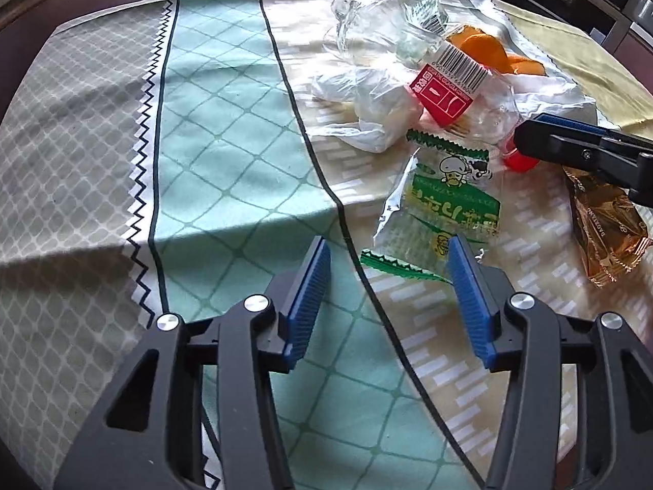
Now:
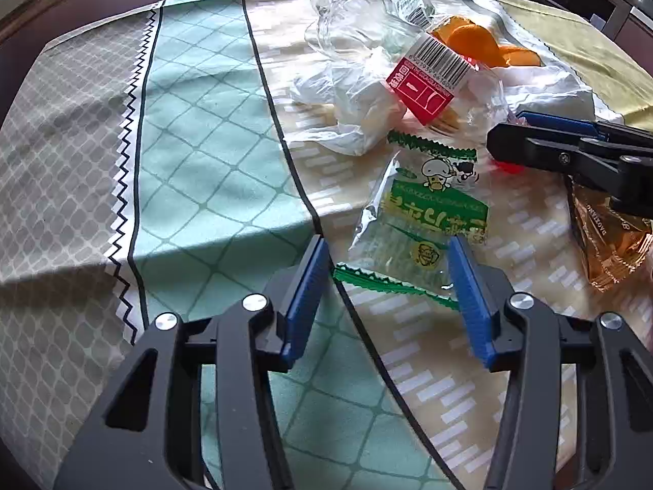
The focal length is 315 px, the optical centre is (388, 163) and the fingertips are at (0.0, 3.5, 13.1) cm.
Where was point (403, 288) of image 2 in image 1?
[424, 275]
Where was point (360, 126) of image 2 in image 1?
[382, 125]
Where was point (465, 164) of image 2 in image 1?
[479, 163]
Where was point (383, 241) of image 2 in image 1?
[403, 231]
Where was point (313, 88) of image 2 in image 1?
[335, 86]
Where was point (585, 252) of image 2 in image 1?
[585, 250]
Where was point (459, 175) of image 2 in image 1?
[474, 173]
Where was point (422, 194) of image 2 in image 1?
[440, 189]
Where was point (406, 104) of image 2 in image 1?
[426, 106]
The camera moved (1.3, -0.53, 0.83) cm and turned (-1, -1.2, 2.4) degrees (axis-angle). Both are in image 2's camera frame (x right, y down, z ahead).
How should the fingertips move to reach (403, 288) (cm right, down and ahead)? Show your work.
Same point in image 1: (424, 275)
Lens distortion: small
Corrected for the turn = (424, 275) rotated by (1, 1.2, -2.4) degrees = (435, 267)
Disparity in x = 435 − 403 = 32 px
Pixels from centre = 435 − 388 = 47 px
Depth = (focal length × move right − pixels from centre × move ahead) / disparity = (315 × 1.3 − 47 × 0.83) / 32 = (409.5 − 39.01) / 32 = 370.49 / 32 = 11.6 cm
Right of the camera ≈ 0.6 cm
Down from the camera ≈ 4.8 cm
From the fingertips = (right, down, depth) − fingertips = (0.6, 4.8, 11.6) − (0.0, 3.5, 13.1) = (0.6, 1.3, -1.5) cm
Would closing now pinch that exact spot? yes
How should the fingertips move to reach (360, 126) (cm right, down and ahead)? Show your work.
Same point in image 1: (382, 125)
Lens distortion: small
Corrected for the turn = (382, 125) rotated by (1, 1.2, -2.4) degrees = (387, 120)
Disparity in x = 387 − 360 = 27 px
Pixels from centre = 387 − 388 = -1 px
Depth = (focal length × move right − pixels from centre × move ahead) / disparity = (315 × 1.3 − (-1) × 0.83) / 27 = (409.5 − (-0.83)) / 27 = 410.33 / 27 = 15.2 cm
Right of the camera = (x − centre x) × depth / focal length = (360 − 388) × 15.2 / 315 = -1.4 cm
Down from the camera = (y − centre y) × depth / focal length = (126 − 163) × 15.2 / 315 = -1.8 cm
From the fingertips = (right, down, depth) − fingertips = (-1.4, -1.8, 15.2) − (0.0, 3.5, 13.1) = (-1.4, -5.3, 2.1) cm
Would closing now pinch that exact spot? no
